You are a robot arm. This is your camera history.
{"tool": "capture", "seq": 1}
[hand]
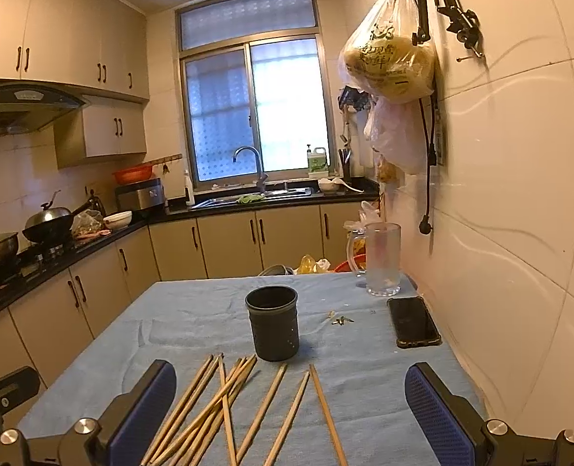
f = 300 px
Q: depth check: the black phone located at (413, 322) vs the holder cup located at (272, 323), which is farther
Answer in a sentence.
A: Between the black phone located at (413, 322) and the holder cup located at (272, 323), the object deeper in the scene is the black phone.
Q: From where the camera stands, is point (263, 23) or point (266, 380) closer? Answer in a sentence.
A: In the comparison between point (263, 23) and point (266, 380), the closer to the camera is point (266, 380).
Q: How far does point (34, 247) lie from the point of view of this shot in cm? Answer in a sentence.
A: Point (34, 247) has a depth from the camera of 123.5 cm.
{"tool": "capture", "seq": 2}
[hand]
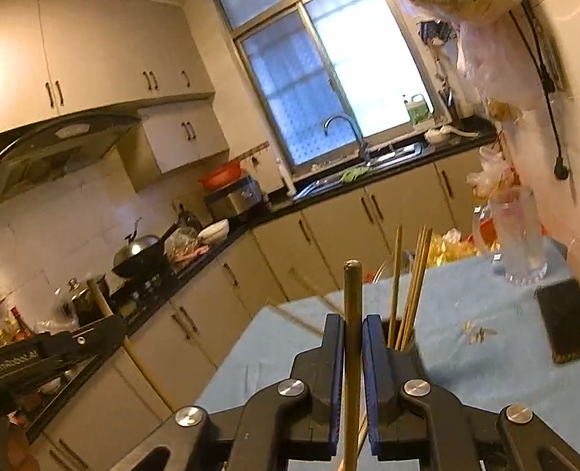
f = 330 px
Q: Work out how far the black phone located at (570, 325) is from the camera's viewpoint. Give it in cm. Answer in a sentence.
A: The depth of the black phone located at (570, 325) is 30.5 cm.
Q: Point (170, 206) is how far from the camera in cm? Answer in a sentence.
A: From the lens, point (170, 206) is about 214.6 cm away.
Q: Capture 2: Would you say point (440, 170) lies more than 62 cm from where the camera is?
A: Yes
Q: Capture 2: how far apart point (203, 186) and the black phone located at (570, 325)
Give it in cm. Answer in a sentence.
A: Measured in 3D, the distance from point (203, 186) to the black phone located at (570, 325) is 232.9 cm.
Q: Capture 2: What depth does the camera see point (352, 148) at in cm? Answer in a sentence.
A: Point (352, 148) appears at a camera distance of 216.9 cm.
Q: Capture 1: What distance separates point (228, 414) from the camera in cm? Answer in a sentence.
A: The distance from the camera to point (228, 414) comes out to 32.8 cm.
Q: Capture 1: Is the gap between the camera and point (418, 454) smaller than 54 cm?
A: Yes
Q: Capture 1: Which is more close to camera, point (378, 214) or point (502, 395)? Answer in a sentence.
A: Checking point (378, 214) against point (502, 395), the one with less depth is point (502, 395).
